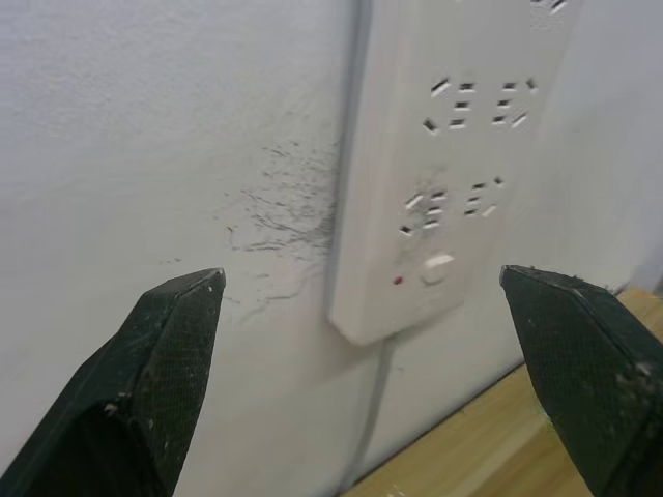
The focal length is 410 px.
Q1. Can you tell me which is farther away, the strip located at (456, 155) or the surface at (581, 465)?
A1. The strip located at (456, 155) is the more distant one.

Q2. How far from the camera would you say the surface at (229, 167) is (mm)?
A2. It's about 137 mm away.

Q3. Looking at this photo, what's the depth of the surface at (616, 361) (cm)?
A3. That's 6.3 cm.

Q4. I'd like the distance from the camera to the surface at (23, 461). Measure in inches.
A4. The depth is 2.1 in.

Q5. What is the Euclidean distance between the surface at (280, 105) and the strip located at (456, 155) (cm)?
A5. I get 7.1 cm.

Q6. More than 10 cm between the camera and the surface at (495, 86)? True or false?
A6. True.

